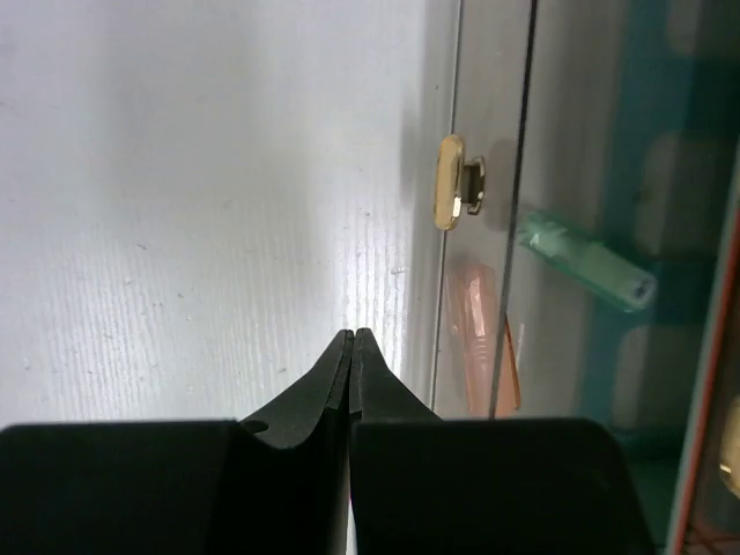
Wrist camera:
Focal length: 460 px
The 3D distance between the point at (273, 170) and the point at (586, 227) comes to 16.9 centimeters.
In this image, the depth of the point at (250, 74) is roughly 20.9 centimeters.
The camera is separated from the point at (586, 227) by 24.9 centimeters.
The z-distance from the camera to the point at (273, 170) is 21.9 centimeters.
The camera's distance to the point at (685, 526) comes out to 18.6 centimeters.
